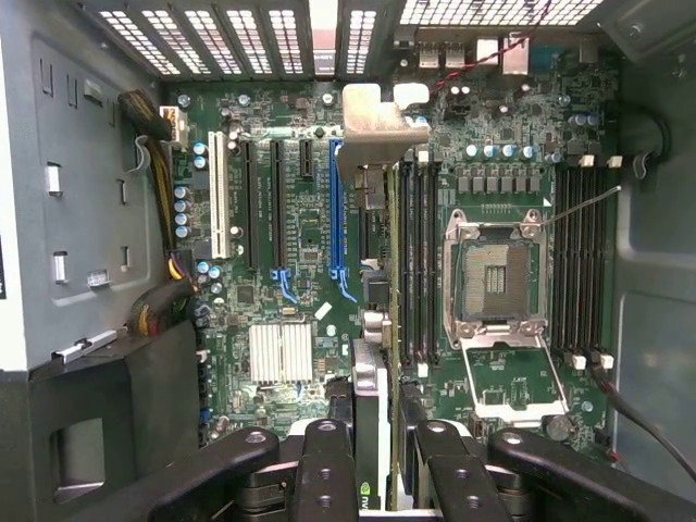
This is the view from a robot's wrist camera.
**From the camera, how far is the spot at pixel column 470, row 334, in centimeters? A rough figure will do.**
31 centimeters

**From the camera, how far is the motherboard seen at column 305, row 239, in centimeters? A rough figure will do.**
31 centimeters

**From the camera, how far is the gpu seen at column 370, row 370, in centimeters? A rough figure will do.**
14 centimeters

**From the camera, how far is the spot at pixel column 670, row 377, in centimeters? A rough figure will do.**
27 centimeters

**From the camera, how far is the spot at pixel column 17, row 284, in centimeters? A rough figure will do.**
16 centimeters

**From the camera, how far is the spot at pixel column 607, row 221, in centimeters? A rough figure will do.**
31 centimeters

